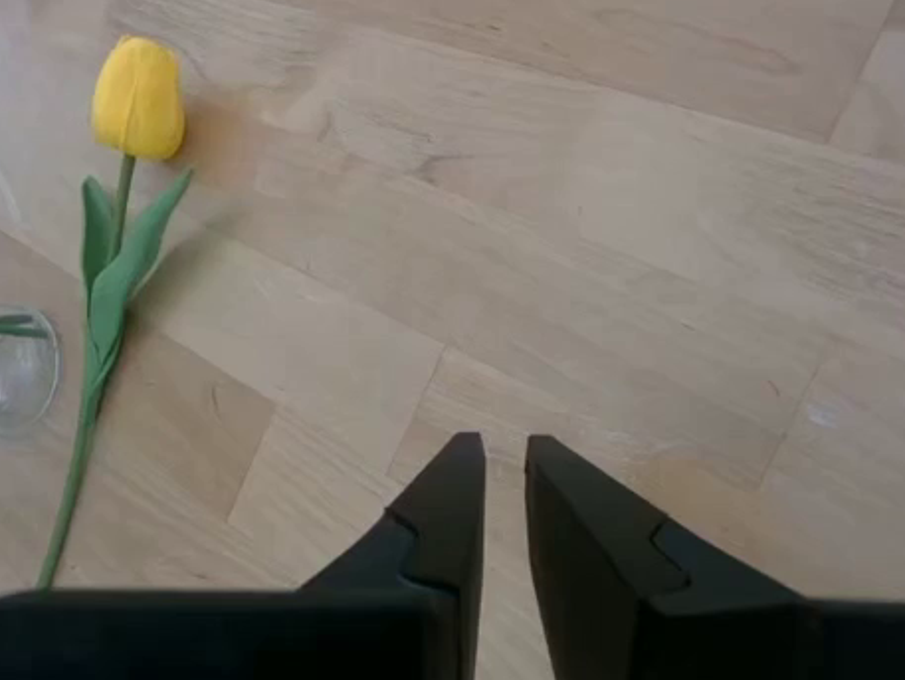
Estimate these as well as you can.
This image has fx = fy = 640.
Would the yellow bud need to be nudged right or left to be horizontally centred in the image?
right

is the yellow bud less than 0.05 metres across
Write 1 for yes and 0 for no.
1

What camera-frame translation would place the yellow bud located at (137, 104) exactly where the green stem located at (129, 159) is (left/right, up/down, forward/back)?
0.015 metres left, then 0.015 metres down, then 0.023 metres forward

